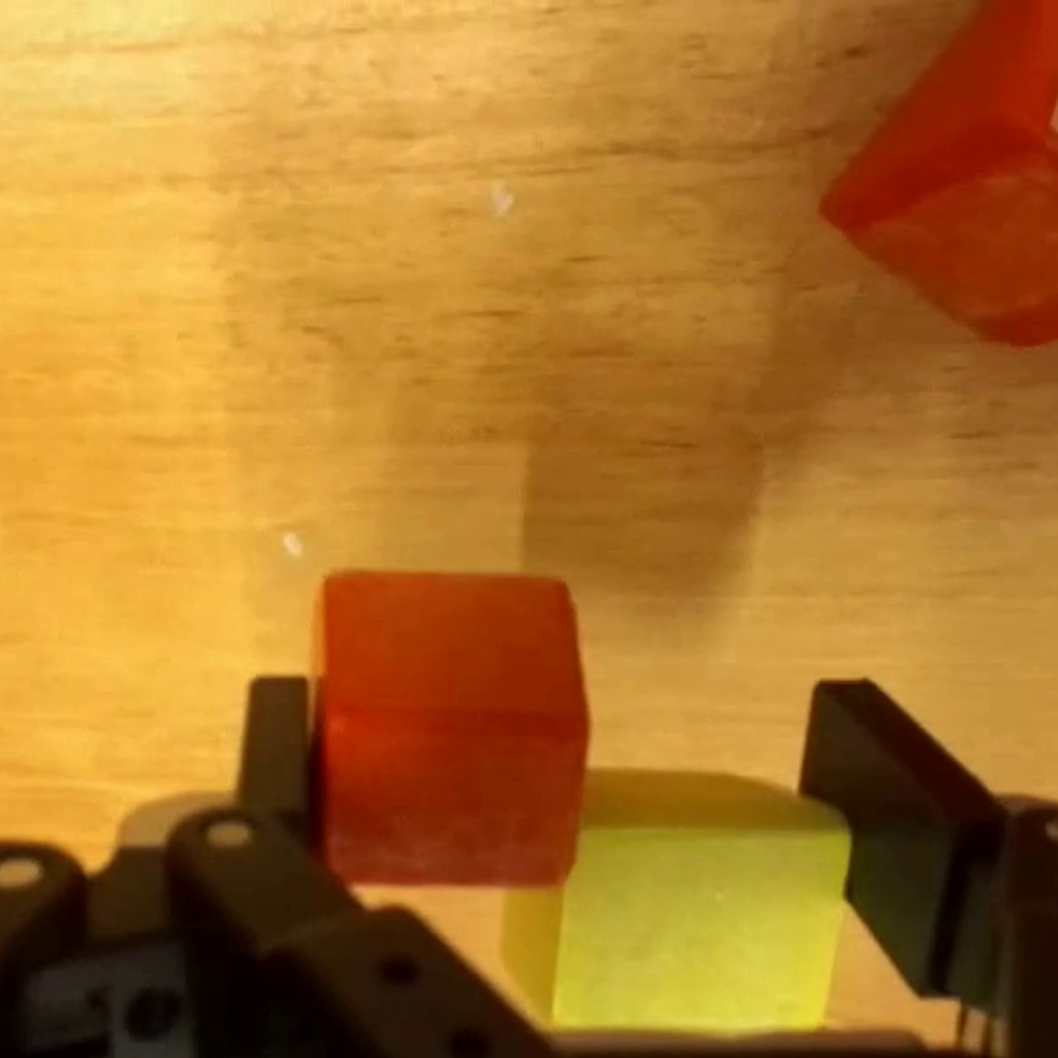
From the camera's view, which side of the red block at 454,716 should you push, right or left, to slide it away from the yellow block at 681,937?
Right.
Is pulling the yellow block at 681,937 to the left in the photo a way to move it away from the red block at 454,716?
No.
